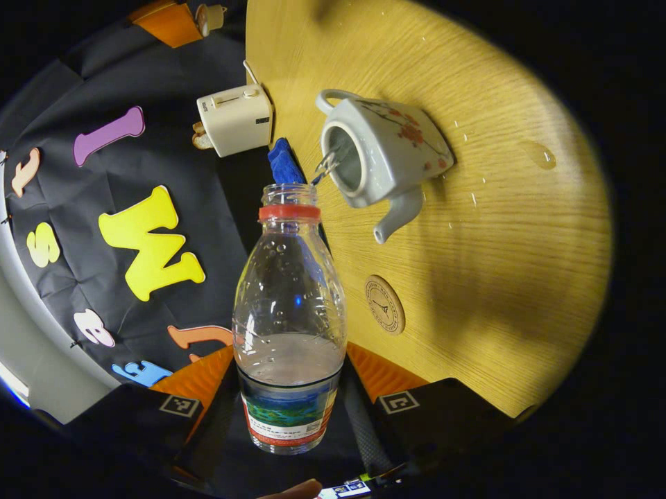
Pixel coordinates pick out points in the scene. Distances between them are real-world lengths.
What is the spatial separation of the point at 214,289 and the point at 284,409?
1.791 feet

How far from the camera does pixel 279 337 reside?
82 millimetres

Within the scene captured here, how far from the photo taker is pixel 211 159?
44.8 centimetres

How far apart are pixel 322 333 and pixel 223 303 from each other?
0.564 metres

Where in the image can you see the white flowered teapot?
[386,148]

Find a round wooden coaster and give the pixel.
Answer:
(384, 305)

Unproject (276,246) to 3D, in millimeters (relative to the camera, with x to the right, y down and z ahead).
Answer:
(-24, -2, 90)

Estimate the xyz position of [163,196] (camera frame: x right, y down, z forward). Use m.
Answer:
(-0.426, -0.161, 0.423)

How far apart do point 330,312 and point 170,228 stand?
0.556 metres

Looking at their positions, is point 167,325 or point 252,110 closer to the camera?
point 252,110

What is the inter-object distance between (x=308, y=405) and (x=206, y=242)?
0.530 m

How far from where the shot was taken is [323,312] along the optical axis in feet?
0.293

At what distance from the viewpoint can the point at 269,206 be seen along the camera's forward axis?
0.292 feet

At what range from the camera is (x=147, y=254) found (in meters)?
0.440

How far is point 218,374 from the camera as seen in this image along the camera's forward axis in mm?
78

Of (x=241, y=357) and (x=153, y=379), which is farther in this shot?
(x=153, y=379)

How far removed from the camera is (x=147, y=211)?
415 millimetres

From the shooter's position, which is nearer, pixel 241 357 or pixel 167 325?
pixel 241 357

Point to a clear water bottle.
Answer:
(288, 305)

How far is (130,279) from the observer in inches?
17.14
